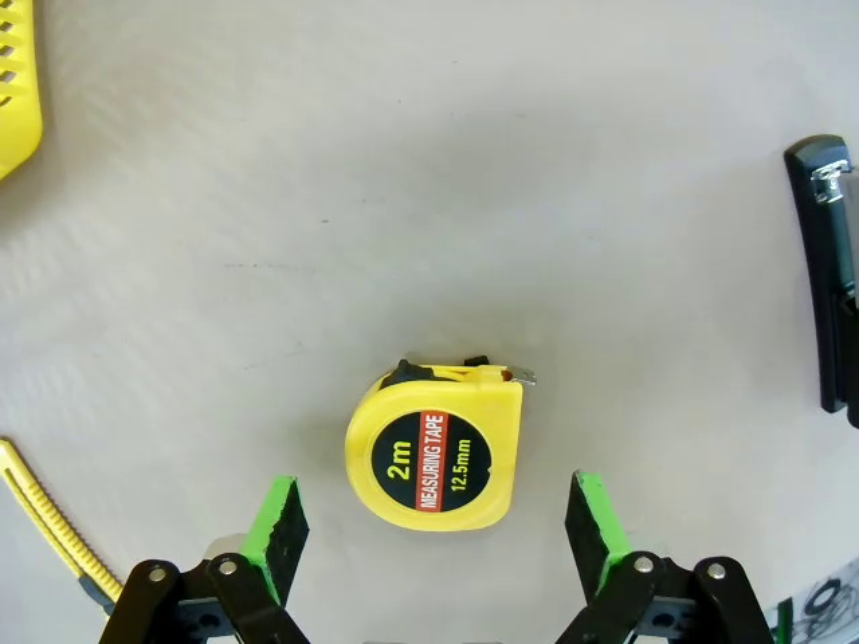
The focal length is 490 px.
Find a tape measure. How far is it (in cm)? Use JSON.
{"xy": [432, 455], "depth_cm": 15.4}
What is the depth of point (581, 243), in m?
0.156
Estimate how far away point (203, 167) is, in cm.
14.8
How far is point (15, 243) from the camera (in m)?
0.155
